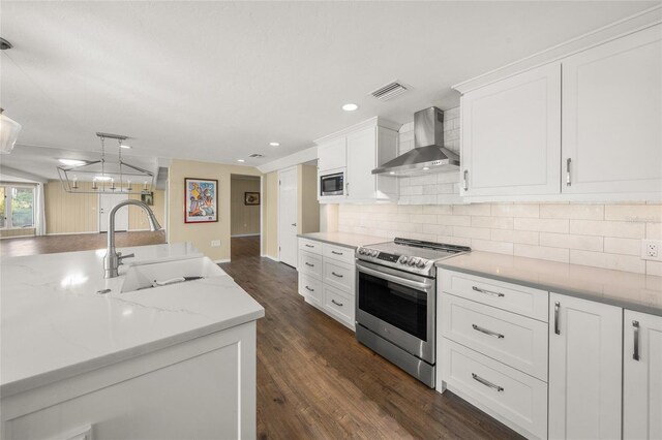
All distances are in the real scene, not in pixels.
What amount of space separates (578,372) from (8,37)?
3.54 m

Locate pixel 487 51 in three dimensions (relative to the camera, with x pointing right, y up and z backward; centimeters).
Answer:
(96, 103, -158)

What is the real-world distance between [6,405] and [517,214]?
269 cm

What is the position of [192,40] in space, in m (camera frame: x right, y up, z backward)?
(-0.80, 1.04, -1.50)

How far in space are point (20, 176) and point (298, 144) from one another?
936 centimetres

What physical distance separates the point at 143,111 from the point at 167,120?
29 cm

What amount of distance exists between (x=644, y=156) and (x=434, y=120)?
140 cm

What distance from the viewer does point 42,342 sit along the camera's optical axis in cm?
74

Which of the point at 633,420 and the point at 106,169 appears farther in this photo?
the point at 106,169

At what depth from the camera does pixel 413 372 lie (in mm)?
1979

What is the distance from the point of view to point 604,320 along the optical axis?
120 centimetres

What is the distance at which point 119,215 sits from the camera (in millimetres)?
10648

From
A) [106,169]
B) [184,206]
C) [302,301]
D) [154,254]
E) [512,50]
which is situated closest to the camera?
[512,50]

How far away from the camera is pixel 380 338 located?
88.6 inches

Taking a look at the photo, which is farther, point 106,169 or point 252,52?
point 106,169

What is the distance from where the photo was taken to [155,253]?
2115 mm

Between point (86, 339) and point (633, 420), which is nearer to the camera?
point (86, 339)

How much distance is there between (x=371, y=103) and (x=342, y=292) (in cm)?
192

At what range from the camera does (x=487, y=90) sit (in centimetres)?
187

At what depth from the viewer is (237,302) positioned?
1050mm

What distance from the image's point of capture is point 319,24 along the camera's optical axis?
137cm

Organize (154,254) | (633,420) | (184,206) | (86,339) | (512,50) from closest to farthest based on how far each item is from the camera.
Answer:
(86,339) → (633,420) → (512,50) → (154,254) → (184,206)

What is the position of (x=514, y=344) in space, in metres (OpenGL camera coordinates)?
(1.06, -0.72, -1.49)
